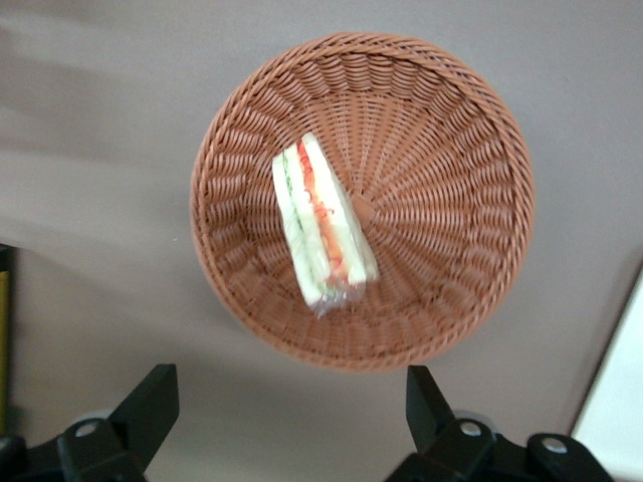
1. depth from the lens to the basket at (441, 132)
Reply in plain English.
353 mm from the camera.
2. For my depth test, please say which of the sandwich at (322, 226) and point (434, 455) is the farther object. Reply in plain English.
The sandwich at (322, 226) is further.
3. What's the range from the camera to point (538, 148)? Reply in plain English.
Point (538, 148) sits about 364 mm away.
